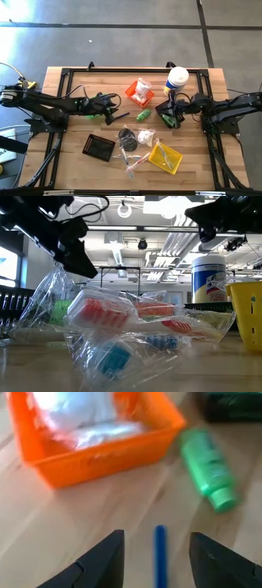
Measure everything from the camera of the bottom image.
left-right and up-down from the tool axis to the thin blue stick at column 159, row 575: 0.4 inches to the right and 3.0 inches down
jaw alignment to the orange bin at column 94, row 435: 1.9 inches to the left and 1.4 inches up
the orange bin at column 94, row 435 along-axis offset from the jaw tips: 5.6 inches
